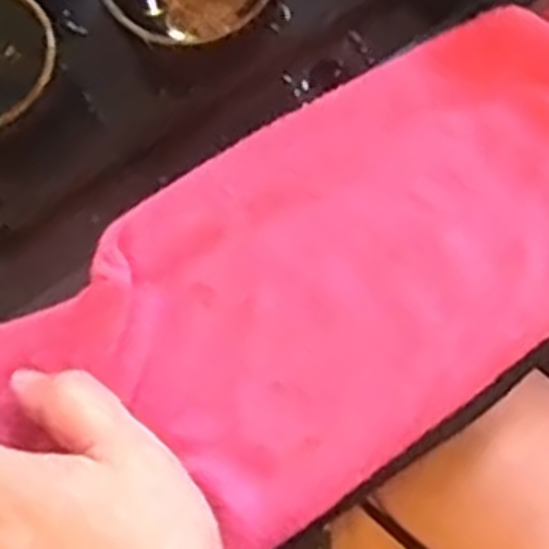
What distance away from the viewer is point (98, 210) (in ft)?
1.44

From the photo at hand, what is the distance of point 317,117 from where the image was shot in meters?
0.40

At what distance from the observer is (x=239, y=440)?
384 mm

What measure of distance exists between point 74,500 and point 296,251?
12.0 centimetres

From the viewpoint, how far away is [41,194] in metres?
0.44

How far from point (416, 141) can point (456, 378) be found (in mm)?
95

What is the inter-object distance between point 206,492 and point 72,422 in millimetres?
54

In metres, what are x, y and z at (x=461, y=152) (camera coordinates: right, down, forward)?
(0.076, -0.049, 0.401)

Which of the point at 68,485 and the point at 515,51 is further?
the point at 515,51

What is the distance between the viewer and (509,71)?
403 mm

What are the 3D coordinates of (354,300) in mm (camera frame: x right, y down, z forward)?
(31, 10, 390)

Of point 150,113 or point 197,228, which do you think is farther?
point 150,113

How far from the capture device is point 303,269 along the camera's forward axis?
1.295 feet

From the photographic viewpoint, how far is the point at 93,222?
17.23 inches

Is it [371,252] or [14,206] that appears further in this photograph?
[14,206]

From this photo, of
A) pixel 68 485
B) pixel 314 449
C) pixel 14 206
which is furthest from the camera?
pixel 14 206

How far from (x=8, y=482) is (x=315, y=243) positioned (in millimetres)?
137

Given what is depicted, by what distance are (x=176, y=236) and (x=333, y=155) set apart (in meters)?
0.07

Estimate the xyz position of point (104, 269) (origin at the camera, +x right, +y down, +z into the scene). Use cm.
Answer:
(-6.3, -0.3, 38.9)

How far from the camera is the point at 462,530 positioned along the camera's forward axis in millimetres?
438

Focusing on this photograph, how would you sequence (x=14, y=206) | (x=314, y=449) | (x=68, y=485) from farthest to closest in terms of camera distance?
(x=14, y=206)
(x=314, y=449)
(x=68, y=485)

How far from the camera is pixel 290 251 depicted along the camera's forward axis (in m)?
0.40

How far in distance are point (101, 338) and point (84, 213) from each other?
0.07m
